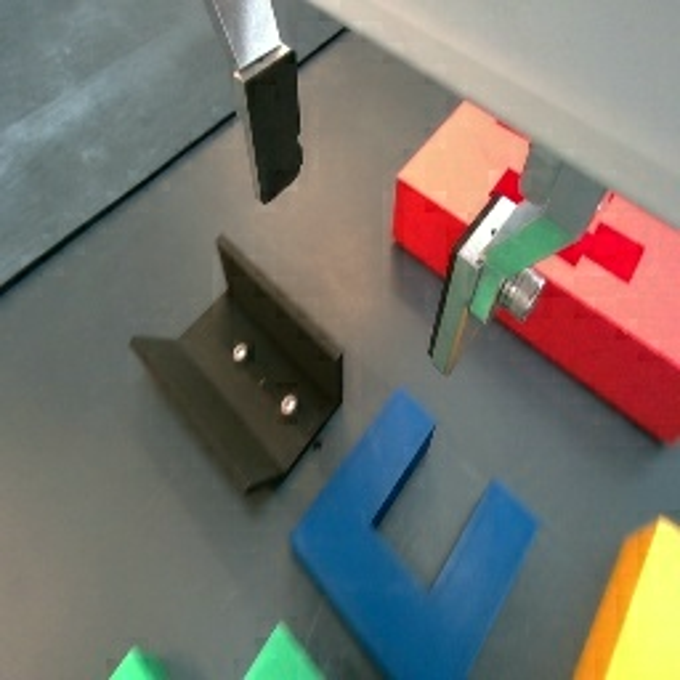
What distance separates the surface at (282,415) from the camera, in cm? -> 28.6 cm
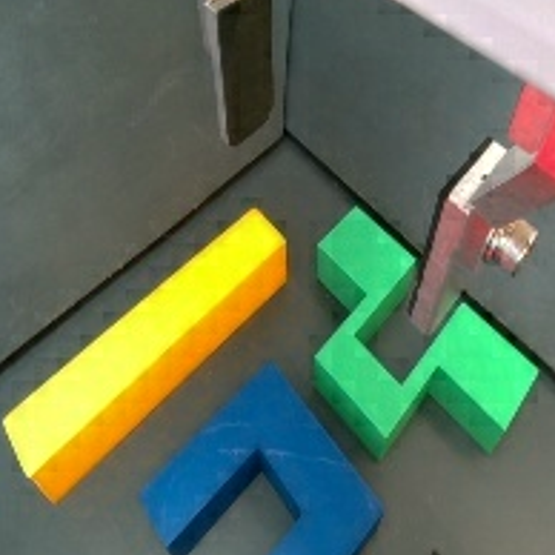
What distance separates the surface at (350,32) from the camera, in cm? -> 40.2 cm
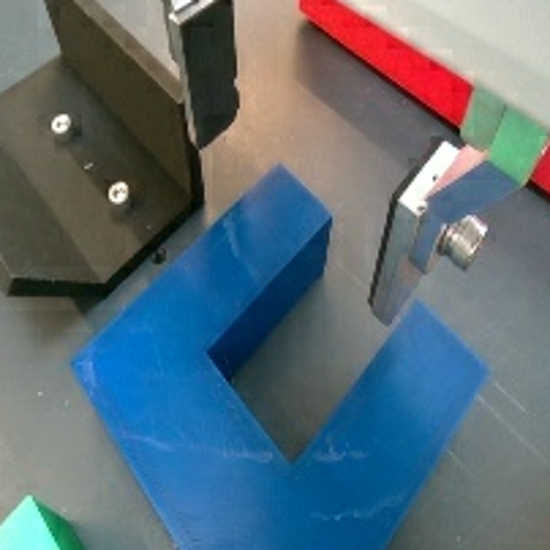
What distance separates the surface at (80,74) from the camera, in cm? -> 23.5 cm
